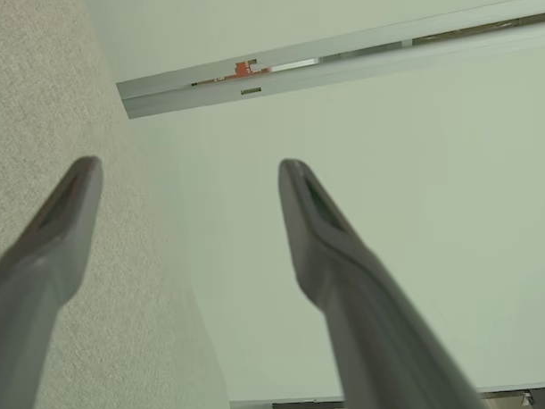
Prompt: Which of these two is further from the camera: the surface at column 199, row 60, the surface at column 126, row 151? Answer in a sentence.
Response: When the surface at column 199, row 60 and the surface at column 126, row 151 are compared by camera distance, the farther is the surface at column 199, row 60.

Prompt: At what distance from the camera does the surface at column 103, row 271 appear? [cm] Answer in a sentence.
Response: By my estimate, the surface at column 103, row 271 is 31.3 cm from the camera.

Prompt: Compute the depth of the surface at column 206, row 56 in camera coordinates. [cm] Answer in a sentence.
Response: The surface at column 206, row 56 lies at roughly 69.1 cm from the camera.

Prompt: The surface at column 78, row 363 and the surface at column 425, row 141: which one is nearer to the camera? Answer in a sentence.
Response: Of the surface at column 78, row 363 and the surface at column 425, row 141, the camera is closer to the surface at column 78, row 363.

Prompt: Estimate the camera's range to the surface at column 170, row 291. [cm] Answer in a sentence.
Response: The range from the camera to the surface at column 170, row 291 is 48.5 cm.

